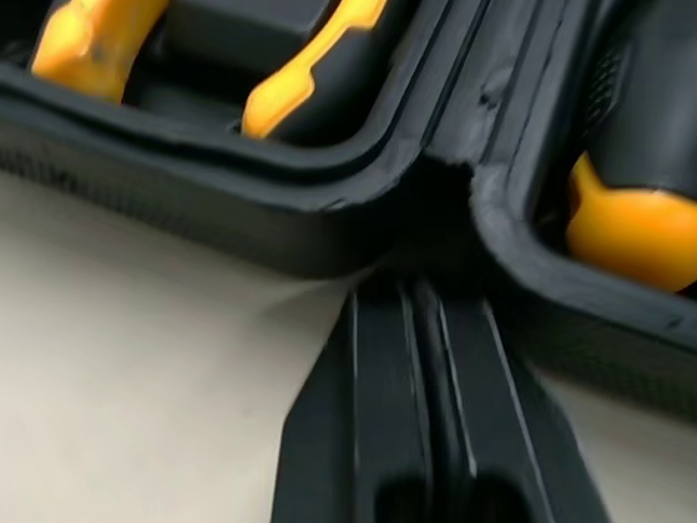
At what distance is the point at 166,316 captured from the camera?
0.333 ft

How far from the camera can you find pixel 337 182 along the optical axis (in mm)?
77

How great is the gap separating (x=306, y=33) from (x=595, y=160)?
51 millimetres

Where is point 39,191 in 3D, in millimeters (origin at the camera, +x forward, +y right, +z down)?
(115, -60, -13)

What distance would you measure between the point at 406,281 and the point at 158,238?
0.053m

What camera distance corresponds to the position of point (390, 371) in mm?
63

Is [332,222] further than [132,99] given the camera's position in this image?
No

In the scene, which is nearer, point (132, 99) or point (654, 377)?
point (654, 377)

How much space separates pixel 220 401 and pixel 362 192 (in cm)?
4.3

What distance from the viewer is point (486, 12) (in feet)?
0.301

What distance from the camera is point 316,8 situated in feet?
0.331

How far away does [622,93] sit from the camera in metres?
0.084

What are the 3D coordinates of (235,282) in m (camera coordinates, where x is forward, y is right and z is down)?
(0.103, -0.020, 0.004)

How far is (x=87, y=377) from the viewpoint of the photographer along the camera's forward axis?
0.098 metres

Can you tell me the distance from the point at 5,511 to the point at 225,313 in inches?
1.78

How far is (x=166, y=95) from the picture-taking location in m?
0.113

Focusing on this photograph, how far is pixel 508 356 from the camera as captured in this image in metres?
0.064

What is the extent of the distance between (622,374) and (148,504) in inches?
2.86

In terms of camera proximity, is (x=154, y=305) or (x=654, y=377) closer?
(x=654, y=377)

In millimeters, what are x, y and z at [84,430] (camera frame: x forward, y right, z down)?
(94, -43, 28)

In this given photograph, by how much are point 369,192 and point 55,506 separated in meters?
0.068
